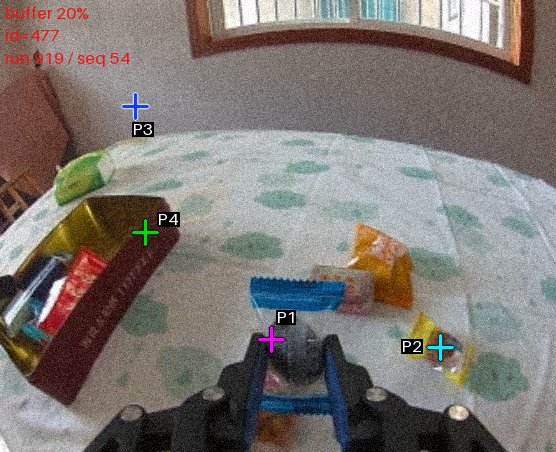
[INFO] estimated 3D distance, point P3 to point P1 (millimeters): 1823
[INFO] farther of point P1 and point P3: point P3
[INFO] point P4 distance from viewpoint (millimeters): 253
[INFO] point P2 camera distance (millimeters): 149
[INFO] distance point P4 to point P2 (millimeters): 275
